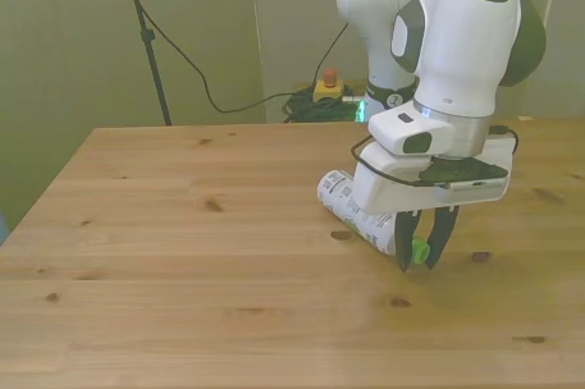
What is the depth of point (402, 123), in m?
0.533
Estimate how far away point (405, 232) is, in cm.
59.8
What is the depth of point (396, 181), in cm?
54.9
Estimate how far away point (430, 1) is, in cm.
53.7
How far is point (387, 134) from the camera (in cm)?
52.2
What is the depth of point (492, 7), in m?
0.469
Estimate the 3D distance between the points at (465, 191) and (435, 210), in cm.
4.8
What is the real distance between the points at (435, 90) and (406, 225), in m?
0.169
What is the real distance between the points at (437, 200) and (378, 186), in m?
0.089
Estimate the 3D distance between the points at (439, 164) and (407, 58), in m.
0.122
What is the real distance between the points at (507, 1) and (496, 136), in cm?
17.1
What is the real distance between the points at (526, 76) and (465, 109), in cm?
13.7
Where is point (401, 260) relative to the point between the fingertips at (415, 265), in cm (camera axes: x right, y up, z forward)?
-2.1, 1.0, -1.7
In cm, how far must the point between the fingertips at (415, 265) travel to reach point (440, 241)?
4.9
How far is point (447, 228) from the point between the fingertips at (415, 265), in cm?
6.7
